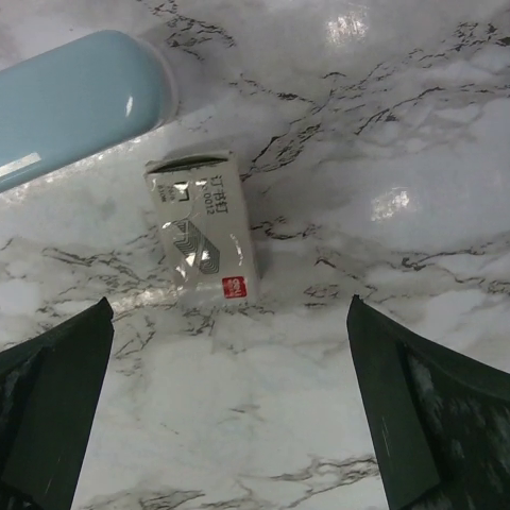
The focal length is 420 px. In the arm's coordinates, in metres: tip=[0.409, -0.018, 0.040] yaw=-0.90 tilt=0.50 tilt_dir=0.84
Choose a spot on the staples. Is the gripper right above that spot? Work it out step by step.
Staples: at (203, 228)
Spot straight below the gripper: (232, 300)
Error right in the picture ≈ -0.010 m
Error up in the picture ≈ 0.028 m
Picture right, in the arm's axes = (cos(yaw), sin(yaw)) = (cos(-0.90), sin(-0.90)) = (0.622, -0.783)
Picture up, in the arm's axes = (-sin(yaw), cos(yaw)) = (0.783, 0.622)
Move = error right * picture right + error up * picture up = -0.010 * (0.622, -0.783) + 0.028 * (0.783, 0.622) = (0.016, 0.025) m
Goal = tip + move = (0.409, -0.018) + (0.016, 0.025) = (0.425, 0.007) m
Length of the move = sqrt(0.016^2 + 0.025^2) = 0.030 m
Lined up (within 0.02 m)? 0.030 >= 0.02, so no
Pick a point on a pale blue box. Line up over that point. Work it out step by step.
Pale blue box: at (20, 128)
Spot straight below the gripper: (232, 300)
Error right in the picture ≈ -0.052 m
Error up in the picture ≈ 0.065 m
Picture right, in the arm's axes = (cos(yaw), sin(yaw)) = (cos(-0.90), sin(-0.90)) = (0.622, -0.783)
Picture up, in the arm's axes = (-sin(yaw), cos(yaw)) = (0.783, 0.622)
Move = error right * picture right + error up * picture up = -0.052 * (0.622, -0.783) + 0.065 * (0.783, 0.622) = (0.019, 0.081) m
Goal = tip + move = (0.409, -0.018) + (0.019, 0.081) = (0.428, 0.063) m
Length of the move = sqrt(0.019^2 + 0.081^2) = 0.083 m
Lined up before moving (within 0.02 m)? 0.083 >= 0.02, so no
